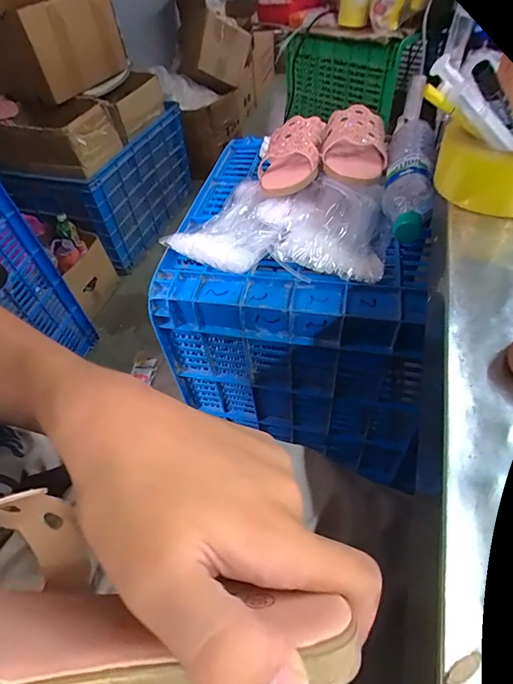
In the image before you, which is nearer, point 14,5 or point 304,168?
point 304,168

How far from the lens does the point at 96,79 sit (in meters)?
1.425

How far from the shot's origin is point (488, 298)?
27.1cm

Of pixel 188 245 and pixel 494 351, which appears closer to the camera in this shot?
pixel 494 351

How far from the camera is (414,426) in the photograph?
0.535 m

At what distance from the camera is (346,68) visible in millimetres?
1108

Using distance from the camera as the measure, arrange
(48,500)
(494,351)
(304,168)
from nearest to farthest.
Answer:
(48,500) < (494,351) < (304,168)

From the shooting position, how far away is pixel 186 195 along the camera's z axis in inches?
74.72

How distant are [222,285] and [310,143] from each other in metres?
0.249

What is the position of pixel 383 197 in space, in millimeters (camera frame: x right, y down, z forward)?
(164, -187, 499)

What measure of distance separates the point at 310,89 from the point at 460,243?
1271mm

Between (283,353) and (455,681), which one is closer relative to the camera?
(455,681)

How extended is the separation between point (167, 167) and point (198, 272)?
149.8 cm

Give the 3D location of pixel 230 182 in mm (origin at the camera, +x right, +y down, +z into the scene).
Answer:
(-42, -262, 631)

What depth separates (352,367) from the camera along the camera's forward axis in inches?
18.94

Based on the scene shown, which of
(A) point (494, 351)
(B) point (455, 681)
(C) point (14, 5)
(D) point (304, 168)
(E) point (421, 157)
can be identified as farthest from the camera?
(C) point (14, 5)

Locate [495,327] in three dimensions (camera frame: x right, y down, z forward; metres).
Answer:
(0.160, -0.009, 0.257)

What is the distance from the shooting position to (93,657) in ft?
0.393

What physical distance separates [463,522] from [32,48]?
167.2 cm

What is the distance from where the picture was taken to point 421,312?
40.4 centimetres

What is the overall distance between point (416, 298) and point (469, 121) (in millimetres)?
168

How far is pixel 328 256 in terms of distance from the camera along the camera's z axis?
0.442 meters

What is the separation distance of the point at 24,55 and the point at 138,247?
70.4cm
